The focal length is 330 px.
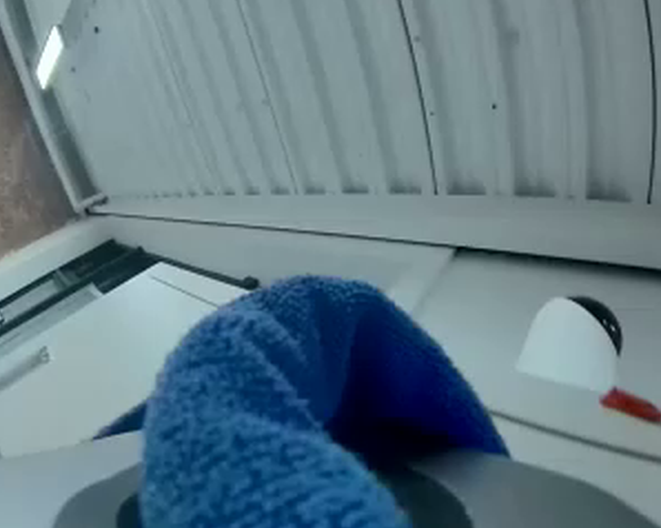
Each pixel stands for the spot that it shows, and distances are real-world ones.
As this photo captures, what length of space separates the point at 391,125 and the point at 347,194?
0.406 m

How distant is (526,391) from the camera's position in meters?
0.151

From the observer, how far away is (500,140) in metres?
1.039

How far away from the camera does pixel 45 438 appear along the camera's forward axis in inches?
6.60

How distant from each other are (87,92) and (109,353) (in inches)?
152.22

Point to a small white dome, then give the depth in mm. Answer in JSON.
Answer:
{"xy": [573, 338], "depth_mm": 186}

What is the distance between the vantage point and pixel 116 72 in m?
2.139

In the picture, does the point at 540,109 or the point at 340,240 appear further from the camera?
the point at 340,240

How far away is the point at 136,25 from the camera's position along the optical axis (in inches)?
68.08

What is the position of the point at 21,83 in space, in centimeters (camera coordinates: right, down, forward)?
(-368.6, -218.1, 265.1)

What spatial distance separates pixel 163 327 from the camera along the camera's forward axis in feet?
0.889

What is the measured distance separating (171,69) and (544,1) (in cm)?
203.4

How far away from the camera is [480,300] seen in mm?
966

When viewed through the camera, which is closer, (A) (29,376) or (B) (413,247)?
(A) (29,376)

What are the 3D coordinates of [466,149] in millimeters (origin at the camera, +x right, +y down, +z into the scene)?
(488, -392, 1120)

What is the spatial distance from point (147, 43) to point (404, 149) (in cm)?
192.4

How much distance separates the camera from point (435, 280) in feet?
3.539

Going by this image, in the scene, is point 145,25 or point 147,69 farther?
point 147,69
